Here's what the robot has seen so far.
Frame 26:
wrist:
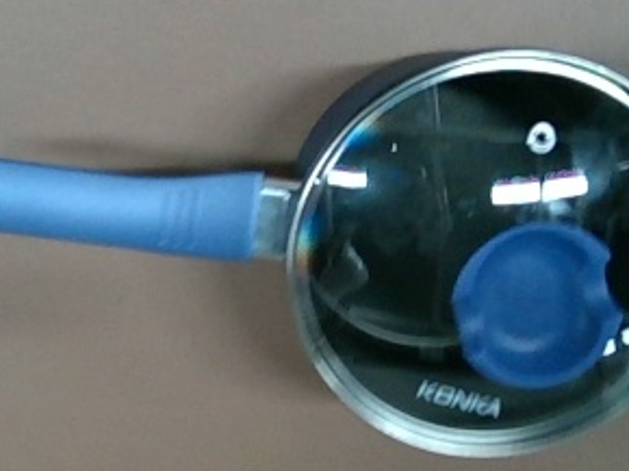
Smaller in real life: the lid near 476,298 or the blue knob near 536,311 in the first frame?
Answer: blue knob
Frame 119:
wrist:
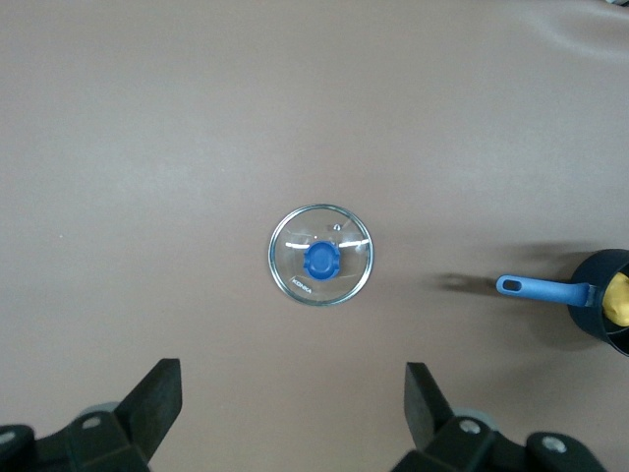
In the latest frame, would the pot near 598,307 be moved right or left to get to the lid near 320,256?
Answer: left
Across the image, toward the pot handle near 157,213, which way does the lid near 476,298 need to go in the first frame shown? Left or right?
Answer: left
